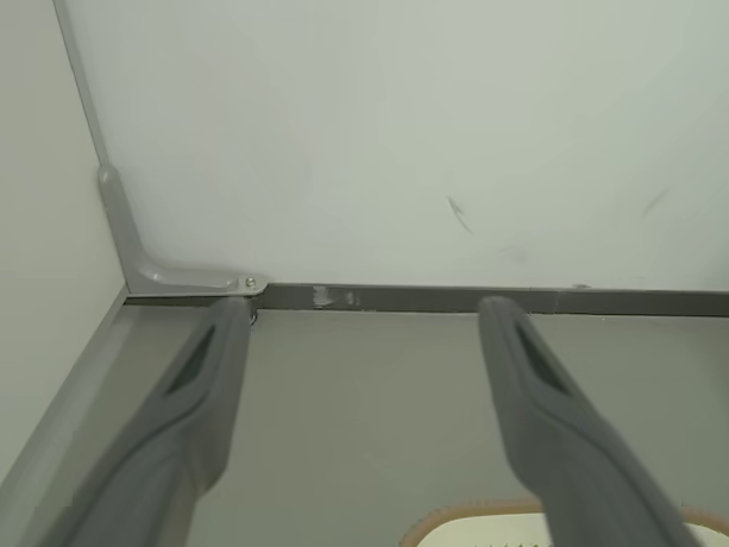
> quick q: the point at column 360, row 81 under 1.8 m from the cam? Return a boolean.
True
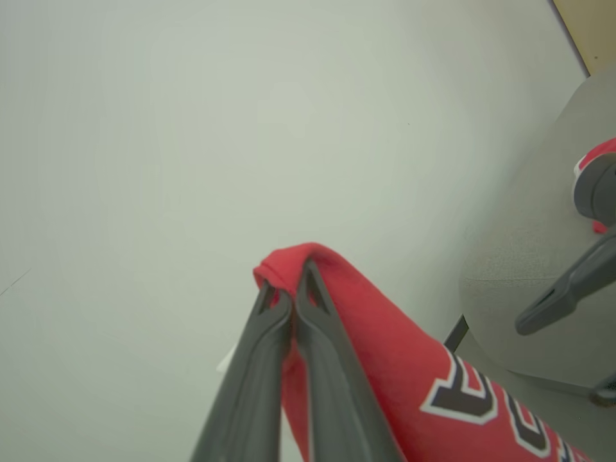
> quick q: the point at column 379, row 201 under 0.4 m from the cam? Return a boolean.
False
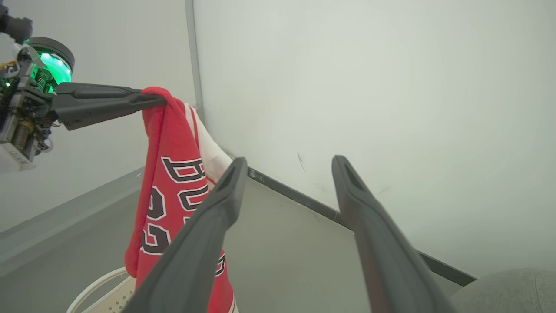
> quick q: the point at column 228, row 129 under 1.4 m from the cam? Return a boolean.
True
